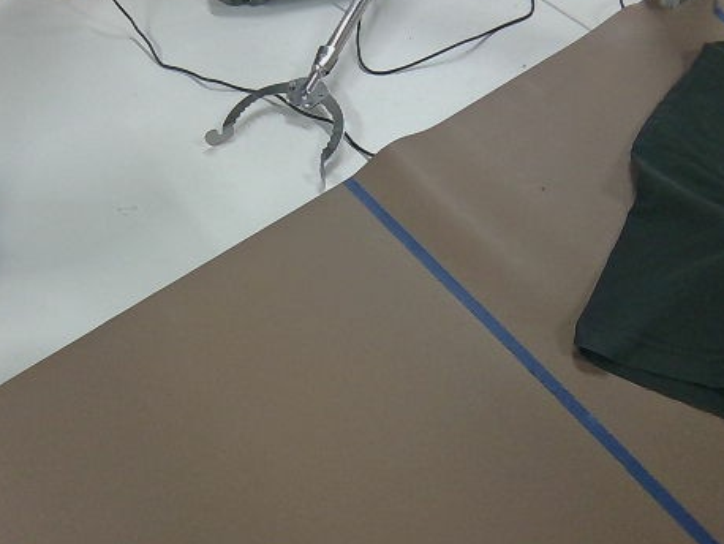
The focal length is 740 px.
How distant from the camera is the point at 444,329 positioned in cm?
55.4

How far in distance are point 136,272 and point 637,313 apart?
472 millimetres

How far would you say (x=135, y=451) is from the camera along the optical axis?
51.8cm

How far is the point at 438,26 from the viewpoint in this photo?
92.2cm

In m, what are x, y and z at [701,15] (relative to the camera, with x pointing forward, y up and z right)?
(0.730, 0.249, 0.329)

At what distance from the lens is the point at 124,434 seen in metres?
0.526

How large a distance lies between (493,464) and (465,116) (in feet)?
1.078

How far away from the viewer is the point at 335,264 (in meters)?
0.595

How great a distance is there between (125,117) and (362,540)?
606 millimetres

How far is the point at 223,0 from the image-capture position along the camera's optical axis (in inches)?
38.71

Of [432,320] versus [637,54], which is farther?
[637,54]

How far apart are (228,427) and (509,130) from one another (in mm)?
359

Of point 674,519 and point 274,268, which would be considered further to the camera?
point 274,268

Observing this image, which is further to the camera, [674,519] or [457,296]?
[457,296]

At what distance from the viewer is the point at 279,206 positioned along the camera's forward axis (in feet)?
2.532

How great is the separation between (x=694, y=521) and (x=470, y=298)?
0.700 ft

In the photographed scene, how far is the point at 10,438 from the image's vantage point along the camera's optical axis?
53.0cm

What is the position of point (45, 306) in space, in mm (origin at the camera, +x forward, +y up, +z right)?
(722, -34, -315)

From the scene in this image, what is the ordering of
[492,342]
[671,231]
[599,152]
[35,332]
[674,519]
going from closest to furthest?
[674,519] → [492,342] → [671,231] → [599,152] → [35,332]

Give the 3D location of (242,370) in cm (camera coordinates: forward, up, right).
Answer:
(54.9, -7.4, -9.0)

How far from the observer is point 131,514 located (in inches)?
19.36

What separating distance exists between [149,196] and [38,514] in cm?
39.0

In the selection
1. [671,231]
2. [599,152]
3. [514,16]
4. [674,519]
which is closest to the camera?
[674,519]
